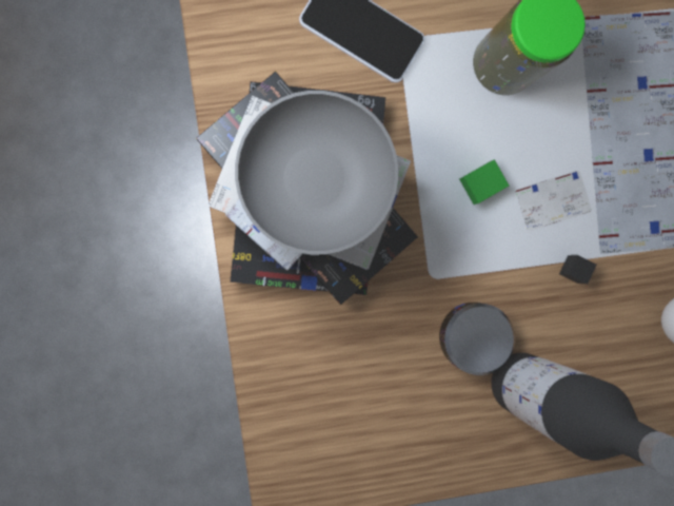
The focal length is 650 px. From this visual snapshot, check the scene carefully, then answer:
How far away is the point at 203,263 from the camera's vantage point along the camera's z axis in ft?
5.553

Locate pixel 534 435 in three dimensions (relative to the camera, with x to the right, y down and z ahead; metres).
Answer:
(0.243, 0.225, 0.807)

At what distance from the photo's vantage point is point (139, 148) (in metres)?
1.680

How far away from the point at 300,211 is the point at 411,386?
11.44 inches

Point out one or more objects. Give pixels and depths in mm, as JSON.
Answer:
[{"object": "phone", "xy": [365, 34], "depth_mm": 785}, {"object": "block", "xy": [483, 182], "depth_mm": 781}, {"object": "card", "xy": [553, 200], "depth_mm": 812}]

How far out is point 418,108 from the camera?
798 millimetres

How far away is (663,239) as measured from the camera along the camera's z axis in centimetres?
82.6

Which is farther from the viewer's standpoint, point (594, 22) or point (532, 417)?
point (594, 22)

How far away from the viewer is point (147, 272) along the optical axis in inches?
66.08

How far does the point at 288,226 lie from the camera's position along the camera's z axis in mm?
617

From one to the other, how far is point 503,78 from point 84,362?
1335 mm

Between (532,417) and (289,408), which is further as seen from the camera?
(289,408)

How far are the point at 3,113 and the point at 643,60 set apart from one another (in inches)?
59.04

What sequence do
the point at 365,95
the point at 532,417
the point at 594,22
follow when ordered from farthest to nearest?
the point at 594,22 > the point at 365,95 > the point at 532,417

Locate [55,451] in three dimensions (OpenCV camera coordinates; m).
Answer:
(-0.729, 0.513, 1.650)

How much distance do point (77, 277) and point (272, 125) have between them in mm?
1232

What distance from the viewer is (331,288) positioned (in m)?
0.729

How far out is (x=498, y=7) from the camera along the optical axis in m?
0.810
